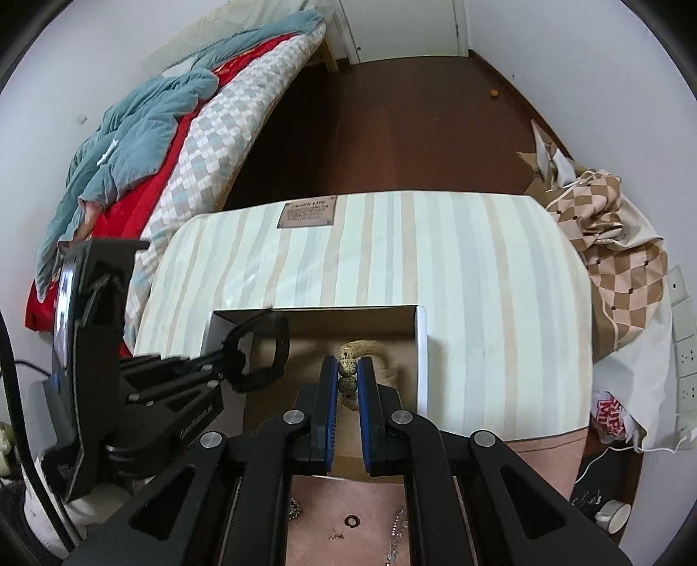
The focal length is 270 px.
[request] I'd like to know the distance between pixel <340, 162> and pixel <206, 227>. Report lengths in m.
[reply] about 0.813 metres
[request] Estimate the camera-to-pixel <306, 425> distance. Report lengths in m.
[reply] about 0.074 metres
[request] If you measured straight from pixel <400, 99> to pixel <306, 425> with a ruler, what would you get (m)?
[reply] about 1.556 metres
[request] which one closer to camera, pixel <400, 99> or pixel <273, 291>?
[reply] pixel <273, 291>
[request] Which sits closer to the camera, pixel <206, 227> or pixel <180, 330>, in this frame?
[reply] pixel <180, 330>
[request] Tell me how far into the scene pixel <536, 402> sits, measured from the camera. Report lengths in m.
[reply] about 0.183 metres
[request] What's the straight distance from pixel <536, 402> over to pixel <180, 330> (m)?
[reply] about 0.419 metres
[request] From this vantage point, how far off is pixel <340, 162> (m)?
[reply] about 1.022 metres
